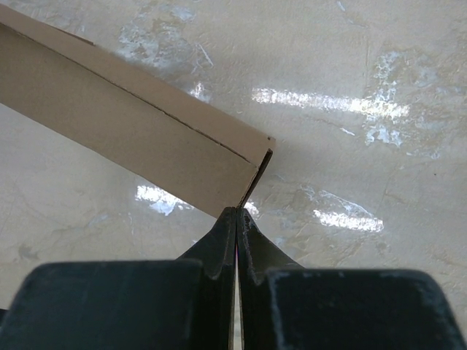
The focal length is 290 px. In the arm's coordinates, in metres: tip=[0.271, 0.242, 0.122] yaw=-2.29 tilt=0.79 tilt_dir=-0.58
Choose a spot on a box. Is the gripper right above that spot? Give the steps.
Box: at (197, 152)
Going straight down, the gripper lands at: (255, 187)
Offset right in the image ≈ -0.025 m
Offset up in the image ≈ 0.031 m
Image right, in the arm's axes = (cos(yaw), sin(yaw)) = (cos(-2.29), sin(-2.29)) = (-0.659, -0.752)
Image up, in the arm's axes = (-sin(yaw), cos(yaw)) = (0.752, -0.659)
Move = offset right × image right + offset up × image up = -0.025 × (-0.659, -0.752) + 0.031 × (0.752, -0.659) = (0.040, -0.002) m
Target = tip + move = (0.271, 0.242) + (0.040, -0.002) = (0.311, 0.240) m
Length of the move = √(0.040² + (-0.002)²) = 0.040 m
Lined up (within 0.02 m)? 0.040 ≥ 0.02, so no
